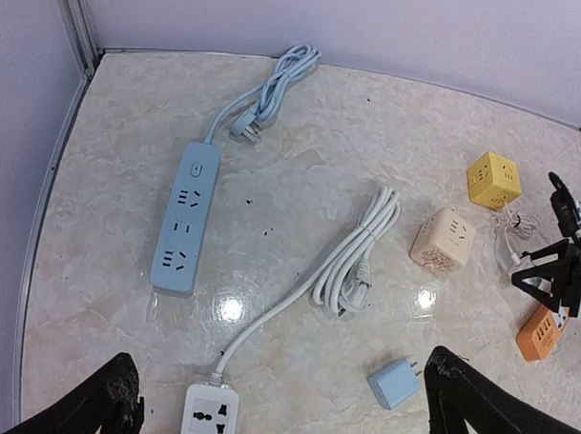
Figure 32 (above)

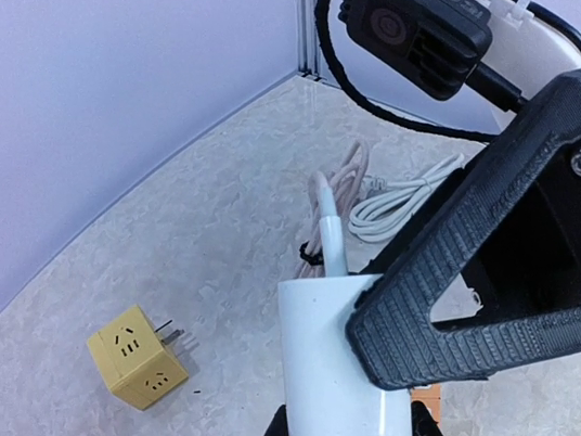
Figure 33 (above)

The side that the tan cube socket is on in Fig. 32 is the right.
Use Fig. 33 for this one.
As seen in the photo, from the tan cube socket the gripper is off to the right.
